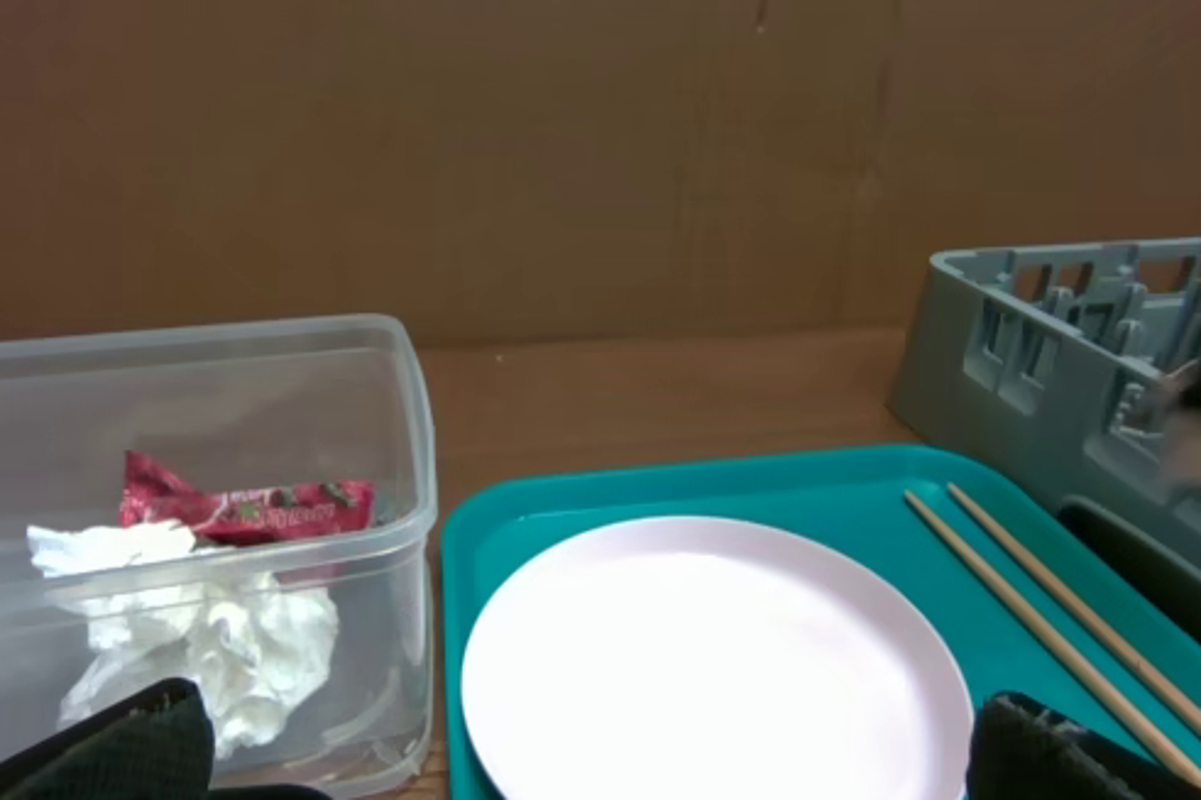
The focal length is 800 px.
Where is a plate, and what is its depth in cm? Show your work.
Location: (720, 705)
Edge pixels: (461, 698), (969, 698)
Size in pixels = 969 - 461 = 508 px
Actual size ≈ 18.3 cm
Distance from the camera = focal length * actual size / size in pixels = 800 * 18.3 / 508 = 28.8 cm
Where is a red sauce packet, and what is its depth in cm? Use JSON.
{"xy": [240, 517], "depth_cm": 34.2}
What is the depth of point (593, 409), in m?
0.527
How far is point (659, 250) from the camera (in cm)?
60.1
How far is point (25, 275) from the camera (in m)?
0.544
